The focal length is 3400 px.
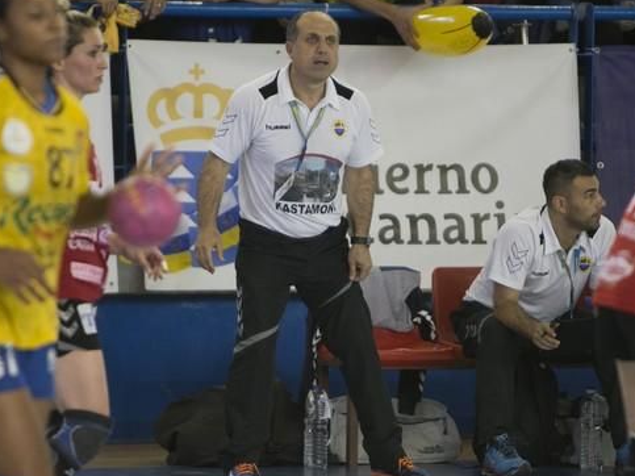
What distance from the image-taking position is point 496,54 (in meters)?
20.3

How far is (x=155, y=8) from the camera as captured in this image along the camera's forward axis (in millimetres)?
19241

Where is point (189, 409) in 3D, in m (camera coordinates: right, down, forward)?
(-0.69, 0.93, 18.37)

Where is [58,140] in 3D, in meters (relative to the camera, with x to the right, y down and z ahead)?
(-0.72, -0.27, 9.51)

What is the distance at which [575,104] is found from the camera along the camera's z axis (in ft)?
66.6

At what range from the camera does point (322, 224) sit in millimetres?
16938

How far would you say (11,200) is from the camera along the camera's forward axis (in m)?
9.25

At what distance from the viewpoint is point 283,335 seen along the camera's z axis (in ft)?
66.3

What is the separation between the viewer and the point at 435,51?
64.9 ft

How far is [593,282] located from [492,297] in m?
0.62

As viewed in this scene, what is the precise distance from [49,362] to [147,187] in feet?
1.93

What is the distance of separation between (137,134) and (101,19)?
739mm

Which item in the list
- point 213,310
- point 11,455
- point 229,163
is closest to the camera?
point 11,455

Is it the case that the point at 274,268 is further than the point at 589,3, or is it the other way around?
the point at 589,3

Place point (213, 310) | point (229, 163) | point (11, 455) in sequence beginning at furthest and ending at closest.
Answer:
1. point (213, 310)
2. point (229, 163)
3. point (11, 455)

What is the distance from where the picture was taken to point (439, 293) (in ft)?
62.7

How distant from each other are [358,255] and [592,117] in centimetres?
396

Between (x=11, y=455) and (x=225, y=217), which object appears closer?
(x=11, y=455)

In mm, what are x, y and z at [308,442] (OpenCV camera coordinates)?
(-49, 1090, 18116)

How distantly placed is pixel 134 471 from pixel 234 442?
1.07 m

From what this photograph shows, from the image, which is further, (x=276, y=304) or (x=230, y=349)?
(x=230, y=349)

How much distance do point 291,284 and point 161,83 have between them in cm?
272

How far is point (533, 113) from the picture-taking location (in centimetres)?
2023
